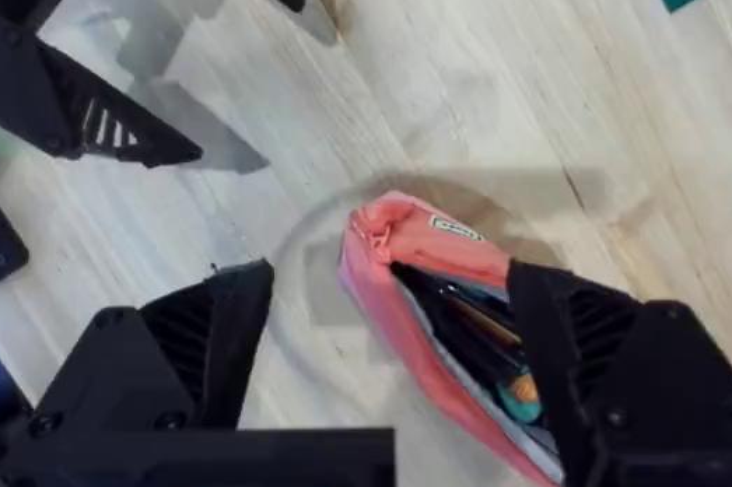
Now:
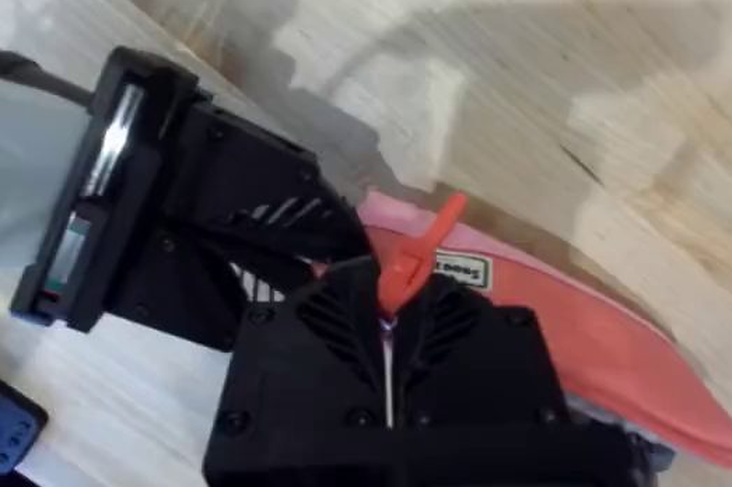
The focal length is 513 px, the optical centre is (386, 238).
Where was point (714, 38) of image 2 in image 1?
[685, 131]
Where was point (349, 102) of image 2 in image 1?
[423, 80]
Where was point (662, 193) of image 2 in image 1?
[622, 230]
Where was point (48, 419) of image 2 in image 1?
[27, 259]
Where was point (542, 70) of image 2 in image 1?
[568, 110]
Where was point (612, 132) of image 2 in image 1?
[601, 171]
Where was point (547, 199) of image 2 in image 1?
[542, 206]
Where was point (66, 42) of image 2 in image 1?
out of view
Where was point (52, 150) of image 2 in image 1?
out of view
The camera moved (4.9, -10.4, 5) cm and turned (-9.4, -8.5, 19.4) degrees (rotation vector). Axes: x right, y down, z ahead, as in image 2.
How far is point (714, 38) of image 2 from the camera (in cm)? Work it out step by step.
Match in image 1: (685, 131)
Lens distortion: small
Without the rotation = (685, 131) rotated by (9.4, 8.5, -19.4) degrees = (743, -103)
Disparity in y = -103 - 38 = -141 px
Pixels from centre = -103 - 238 = -341 px
Depth = (focal length · move down - pixels from centre · move ahead) / disparity = (513 · (-10.4) - (-341) · 5) / (-141) = (-5335.2 - (-1705)) / (-141) = -3630.2 / (-141) = 25.7 cm
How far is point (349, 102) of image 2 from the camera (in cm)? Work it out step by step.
Match in image 1: (423, 80)
Lens distortion: small
Without the rotation = (423, 80) rotated by (9.4, 8.5, -19.4) degrees = (430, -37)
Disparity in y = -37 - 102 = -139 px
Pixels from centre = -37 - 238 = -275 px
Depth = (focal length · move down - pixels from centre · move ahead) / disparity = (513 · (-10.4) - (-275) · 5) / (-139) = (-5335.2 - (-1375)) / (-139) = -3960.2 / (-139) = 28.5 cm
